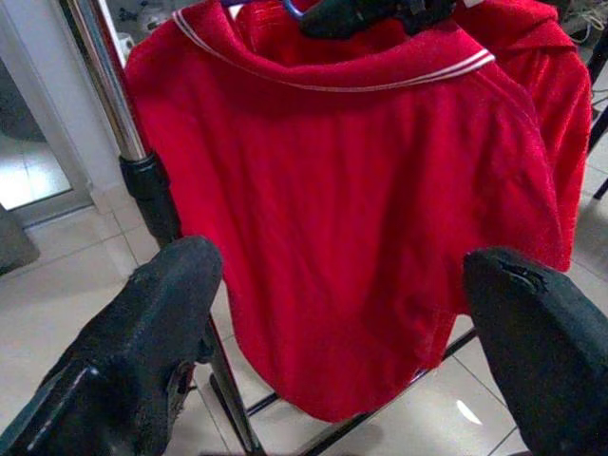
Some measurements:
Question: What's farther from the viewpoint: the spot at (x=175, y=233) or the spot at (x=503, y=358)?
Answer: The spot at (x=175, y=233).

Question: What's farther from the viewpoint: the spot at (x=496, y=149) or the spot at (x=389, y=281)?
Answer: The spot at (x=389, y=281).

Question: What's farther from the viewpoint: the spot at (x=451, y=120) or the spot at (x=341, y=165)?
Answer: The spot at (x=341, y=165).

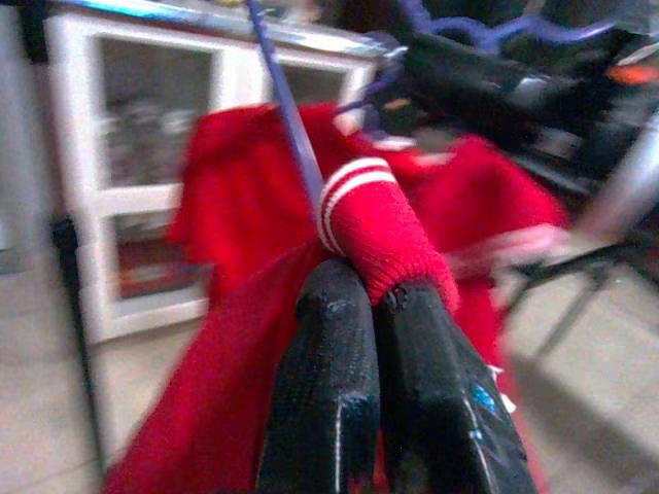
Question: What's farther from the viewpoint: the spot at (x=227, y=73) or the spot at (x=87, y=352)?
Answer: The spot at (x=227, y=73).

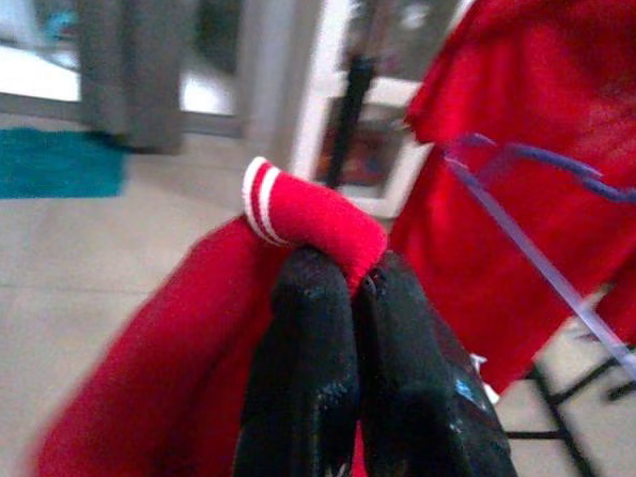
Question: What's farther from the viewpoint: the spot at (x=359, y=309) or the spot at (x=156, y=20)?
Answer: The spot at (x=156, y=20).

